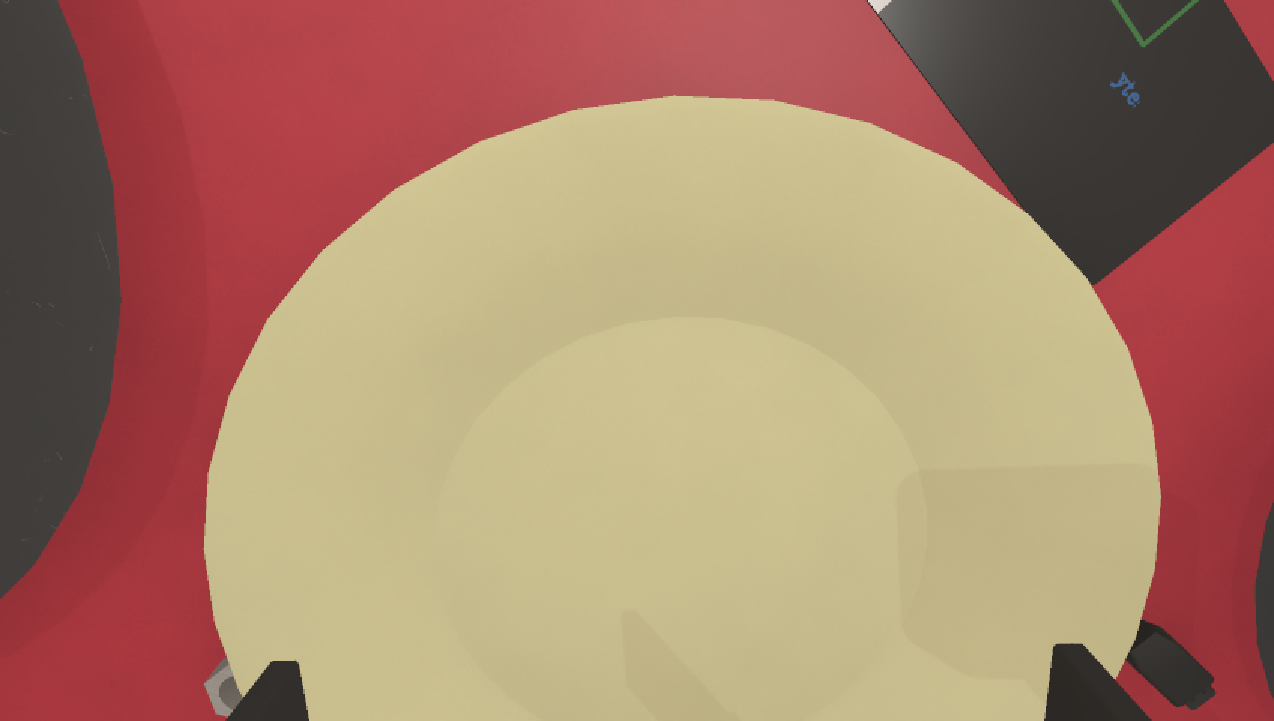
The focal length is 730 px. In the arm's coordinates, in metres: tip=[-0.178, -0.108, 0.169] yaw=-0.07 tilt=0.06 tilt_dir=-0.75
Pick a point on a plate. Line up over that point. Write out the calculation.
Plate: pixel (684, 439)
Where the gripper would land: (645, 445)
Gap right in the picture ≈ 0.010 m
Gap up in the picture ≈ 0.001 m
Picture right, in the arm's axes = (cos(yaw), sin(yaw)) = (cos(-0.07), sin(-0.07)) = (0.998, -0.070)
Picture up, in the arm's axes = (-sin(yaw), cos(yaw)) = (0.070, 0.998)
Move = gap right · picture right + gap up · picture up = 0.010 · (0.998, -0.070) + 0.001 · (0.070, 0.998) = (0.010, 0.000) m
New position = tip + move = (-0.178, -0.108) + (0.010, 0.000) = (-0.168, -0.108) m
Distance to move = √(0.010² + 0.000²) = 0.010 m
Lined up before the move (within 0.02 m)? 0.010 < 0.02, so yes
